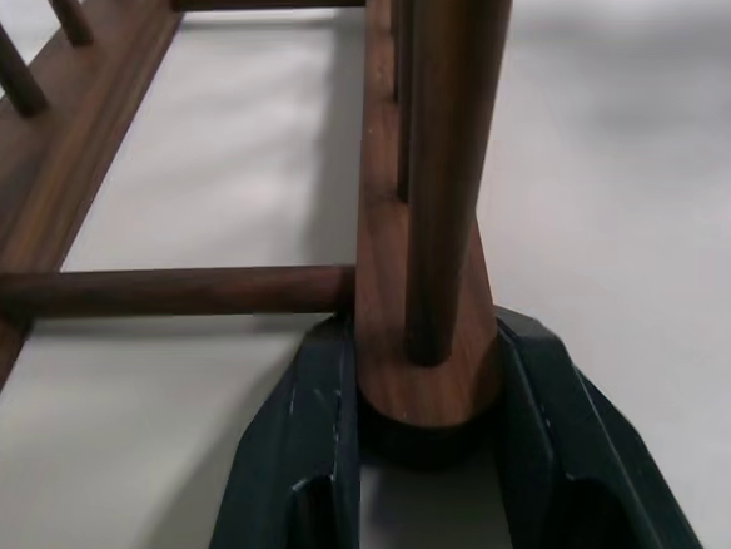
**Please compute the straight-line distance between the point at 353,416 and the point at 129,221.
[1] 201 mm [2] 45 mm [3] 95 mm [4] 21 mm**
[3] 95 mm

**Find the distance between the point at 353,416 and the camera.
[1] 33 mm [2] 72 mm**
[2] 72 mm

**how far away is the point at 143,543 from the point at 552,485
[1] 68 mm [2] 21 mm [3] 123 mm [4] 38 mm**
[1] 68 mm

